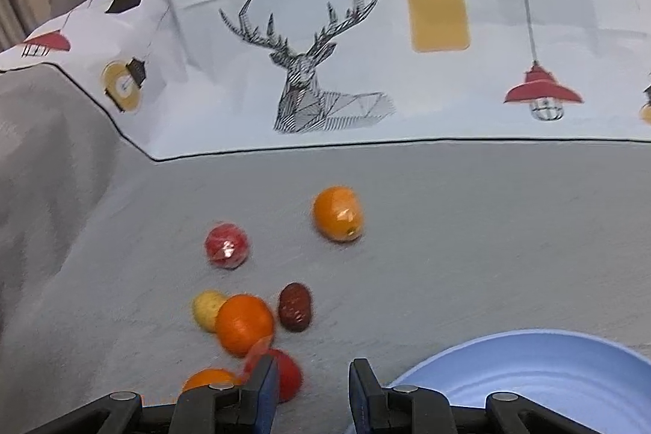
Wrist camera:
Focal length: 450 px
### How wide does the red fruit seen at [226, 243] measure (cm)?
3.2 centimetres.

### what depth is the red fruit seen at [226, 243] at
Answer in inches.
12.2 inches.

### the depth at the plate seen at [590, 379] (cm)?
19.2 centimetres.

